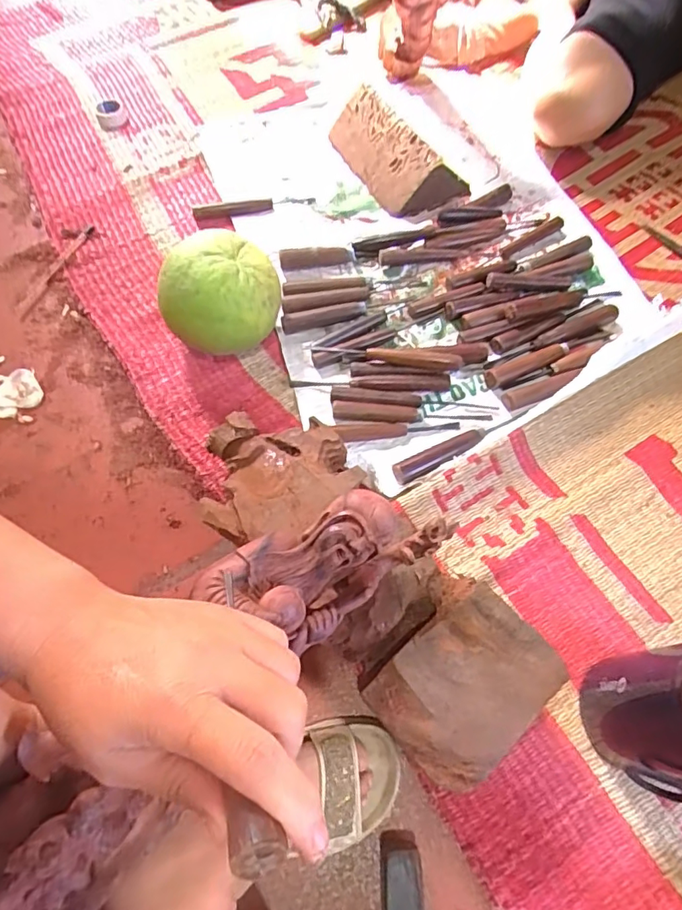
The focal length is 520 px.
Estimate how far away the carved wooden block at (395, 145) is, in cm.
75.8
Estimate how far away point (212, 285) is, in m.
0.549
